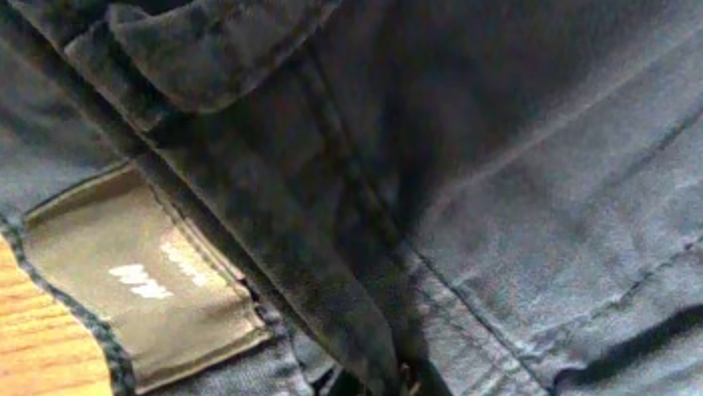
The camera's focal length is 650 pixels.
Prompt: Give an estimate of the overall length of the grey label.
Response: Approx. 4.2 centimeters.

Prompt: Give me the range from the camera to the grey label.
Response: Approx. 11.8 centimeters.

